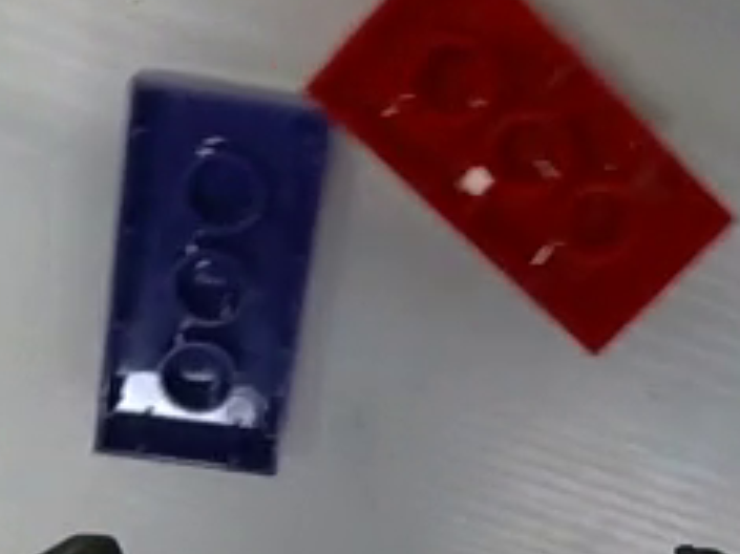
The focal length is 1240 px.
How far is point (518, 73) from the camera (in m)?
0.182
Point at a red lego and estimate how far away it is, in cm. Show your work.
Pixel: (451, 83)
Endpoints: (378, 8), (661, 291)
Apparent size = sqrt((661 - 378)**2 + (291 - 8)**2) = 400 px
Actual size ~ 6.2 cm
Depth = focal length * actual size / apparent size = 1240 * 6.2 / 400 = 19.2 cm
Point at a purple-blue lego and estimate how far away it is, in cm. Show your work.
Pixel: (222, 184)
Endpoints: (182, 462), (235, 85)
Apparent size = sqrt((235 - 182)**2 + (462 - 85)**2) = 381 px
Actual size ~ 6.4 cm
Depth = focal length * actual size / apparent size = 1240 * 6.4 / 381 = 20.8 cm
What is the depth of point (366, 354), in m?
0.220
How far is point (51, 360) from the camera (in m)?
0.215
